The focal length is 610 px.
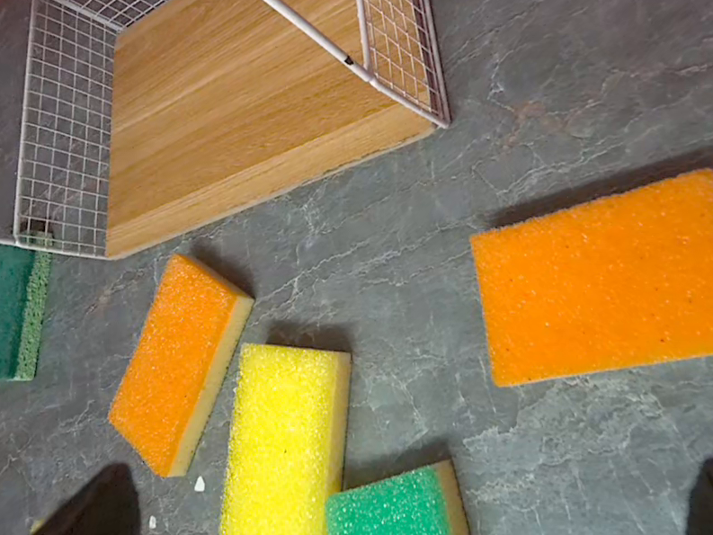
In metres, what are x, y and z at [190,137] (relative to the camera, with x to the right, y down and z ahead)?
(-0.121, -0.093, 0.451)

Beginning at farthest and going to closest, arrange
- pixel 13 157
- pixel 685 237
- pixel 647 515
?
pixel 13 157, pixel 647 515, pixel 685 237

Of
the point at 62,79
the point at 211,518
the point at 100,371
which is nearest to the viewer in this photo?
the point at 211,518

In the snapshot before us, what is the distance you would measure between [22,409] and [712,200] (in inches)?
21.32

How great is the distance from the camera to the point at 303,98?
38.9cm

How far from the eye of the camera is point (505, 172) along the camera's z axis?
1.042ft

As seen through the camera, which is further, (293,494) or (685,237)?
(293,494)

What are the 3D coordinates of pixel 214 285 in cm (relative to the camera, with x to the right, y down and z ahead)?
(-9.0, 0.7, 41.0)

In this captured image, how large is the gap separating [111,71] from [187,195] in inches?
7.17

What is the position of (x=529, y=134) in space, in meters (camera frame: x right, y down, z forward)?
(0.093, -0.068, 0.311)

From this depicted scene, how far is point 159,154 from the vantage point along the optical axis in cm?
46.9

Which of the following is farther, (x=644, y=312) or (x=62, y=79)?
(x=62, y=79)

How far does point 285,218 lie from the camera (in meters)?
0.406

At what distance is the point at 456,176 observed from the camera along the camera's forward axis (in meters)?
0.335

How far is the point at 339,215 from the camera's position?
380 millimetres

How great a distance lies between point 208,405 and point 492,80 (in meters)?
0.264

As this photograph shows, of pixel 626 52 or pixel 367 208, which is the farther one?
pixel 367 208

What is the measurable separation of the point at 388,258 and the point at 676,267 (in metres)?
0.158

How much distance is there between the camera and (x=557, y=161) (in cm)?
30.2

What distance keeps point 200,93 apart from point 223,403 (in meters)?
0.206

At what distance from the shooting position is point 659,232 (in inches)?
9.95

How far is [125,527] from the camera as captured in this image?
4.00 inches

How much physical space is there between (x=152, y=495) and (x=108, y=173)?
0.244m
